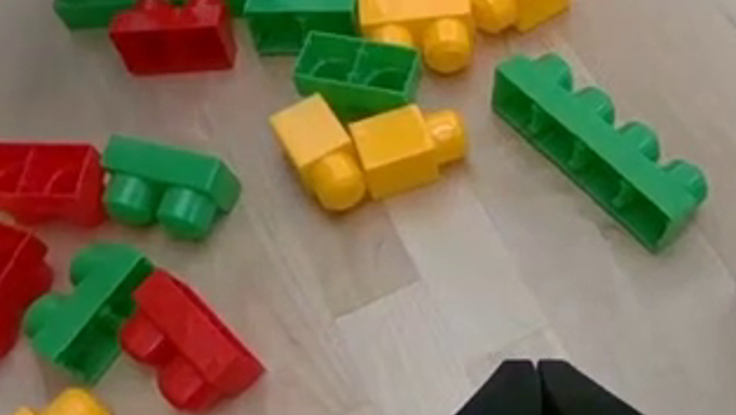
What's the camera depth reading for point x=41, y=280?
around 400 mm
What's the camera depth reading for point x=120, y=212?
around 405 mm
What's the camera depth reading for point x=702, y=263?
around 364 mm
